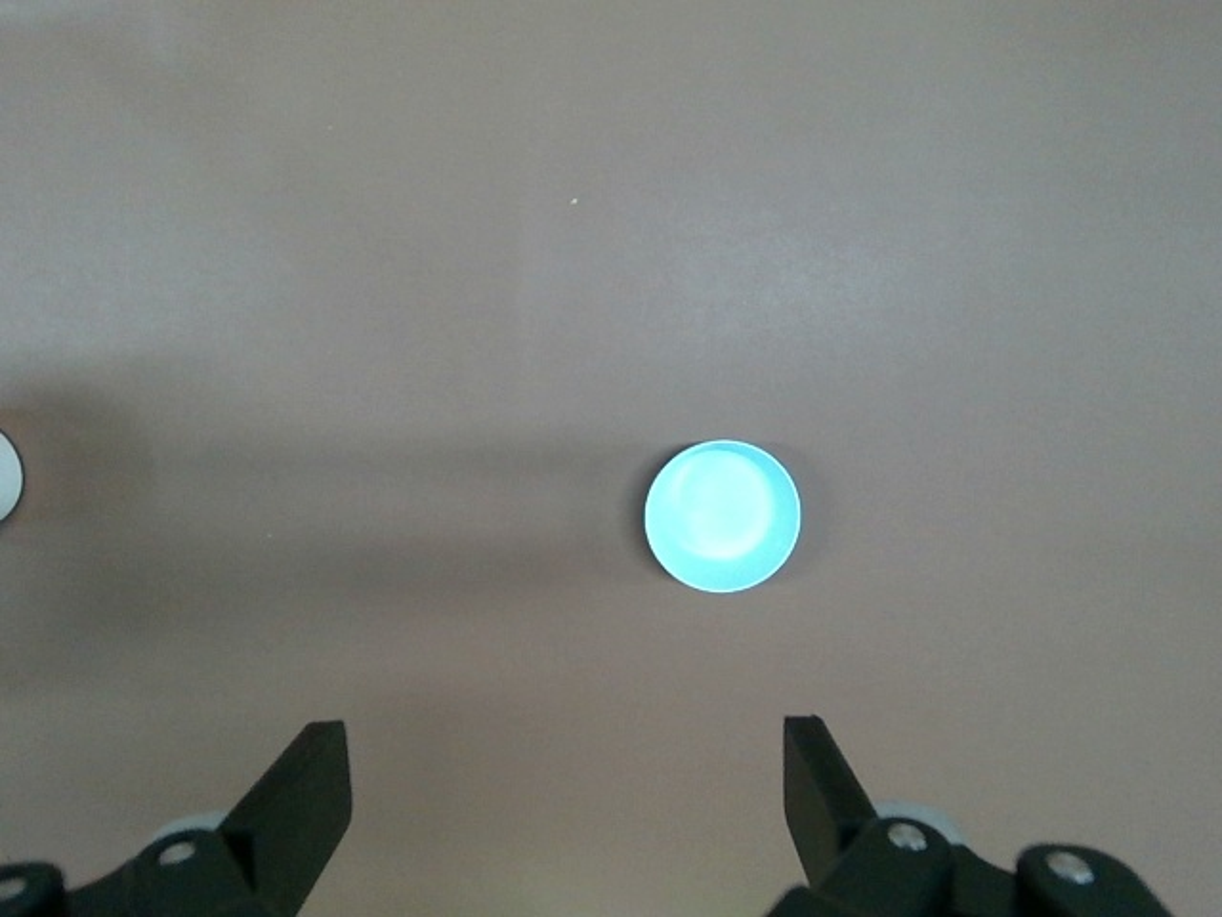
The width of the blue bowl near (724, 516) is 12.4 cm.
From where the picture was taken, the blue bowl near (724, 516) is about 60.6 cm away.
